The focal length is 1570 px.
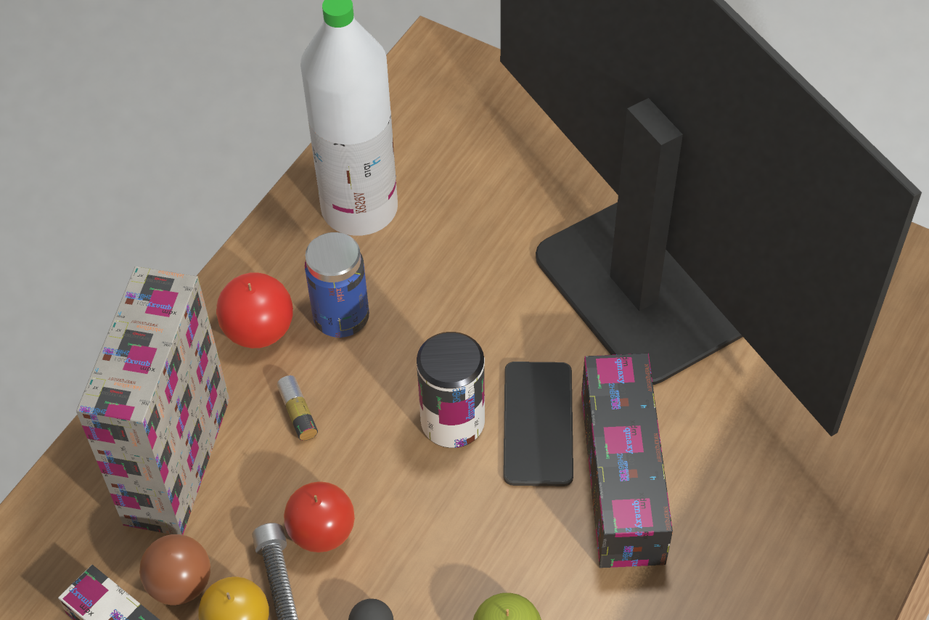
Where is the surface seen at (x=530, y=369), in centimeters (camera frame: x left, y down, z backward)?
(-6.9, 6.3, -165.3)

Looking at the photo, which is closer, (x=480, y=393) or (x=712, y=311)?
(x=480, y=393)

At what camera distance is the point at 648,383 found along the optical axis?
1565mm

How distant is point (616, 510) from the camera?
1.49m

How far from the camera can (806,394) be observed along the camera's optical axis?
4.923 feet

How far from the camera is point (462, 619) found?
1501 mm

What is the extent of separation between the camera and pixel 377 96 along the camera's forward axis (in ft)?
5.28

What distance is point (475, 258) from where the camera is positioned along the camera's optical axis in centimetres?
174.8

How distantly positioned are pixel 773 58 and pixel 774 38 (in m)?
1.56

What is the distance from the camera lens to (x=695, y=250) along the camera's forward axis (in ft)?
5.15

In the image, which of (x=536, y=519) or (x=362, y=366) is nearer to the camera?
(x=536, y=519)

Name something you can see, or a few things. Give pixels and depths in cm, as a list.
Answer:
- battery (297,408): 161.5 cm
- box (625,462): 151.4 cm

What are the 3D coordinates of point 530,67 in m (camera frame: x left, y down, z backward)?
(-0.073, -0.265, -1.717)

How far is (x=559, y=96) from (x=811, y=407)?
1.430ft

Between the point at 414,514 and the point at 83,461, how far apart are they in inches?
13.59

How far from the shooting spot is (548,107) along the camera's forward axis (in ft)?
5.66

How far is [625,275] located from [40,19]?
157.3 cm

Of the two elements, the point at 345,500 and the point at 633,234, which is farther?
the point at 633,234
